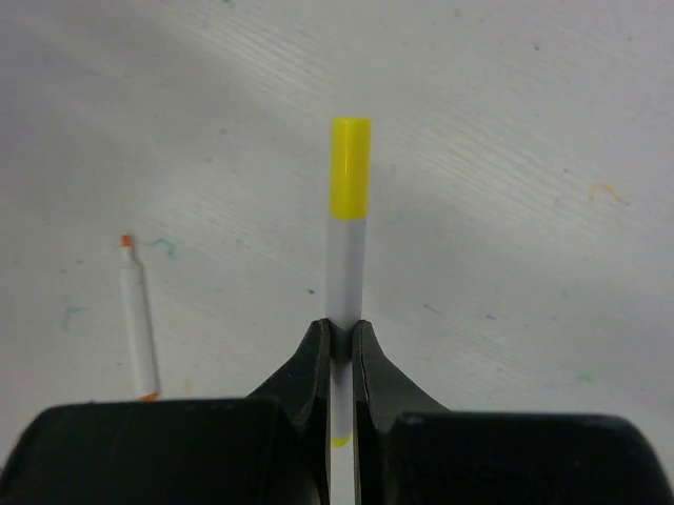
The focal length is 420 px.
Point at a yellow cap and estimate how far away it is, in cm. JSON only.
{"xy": [350, 157], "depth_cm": 12.0}
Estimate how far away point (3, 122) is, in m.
0.258
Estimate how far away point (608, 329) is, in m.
0.222
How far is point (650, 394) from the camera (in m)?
0.225
